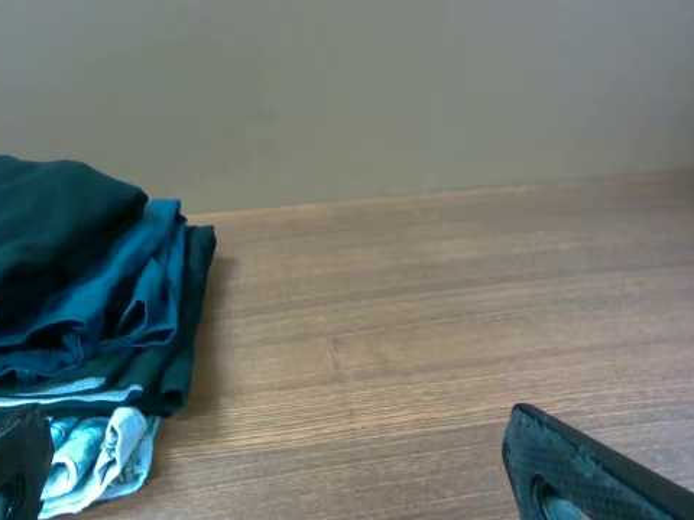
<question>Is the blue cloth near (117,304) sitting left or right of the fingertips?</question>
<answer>Left.</answer>
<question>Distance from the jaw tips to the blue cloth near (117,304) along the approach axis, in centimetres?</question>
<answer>19.3 cm or so.</answer>
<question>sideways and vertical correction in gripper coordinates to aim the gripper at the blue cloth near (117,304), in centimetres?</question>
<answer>You'd move 10.7 cm to the left and 8.9 cm down.</answer>
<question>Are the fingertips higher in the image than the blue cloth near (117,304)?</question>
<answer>No.</answer>
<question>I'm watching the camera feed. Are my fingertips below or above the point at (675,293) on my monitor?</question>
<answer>The fingertips appear below the point at (675,293) in the picture.</answer>
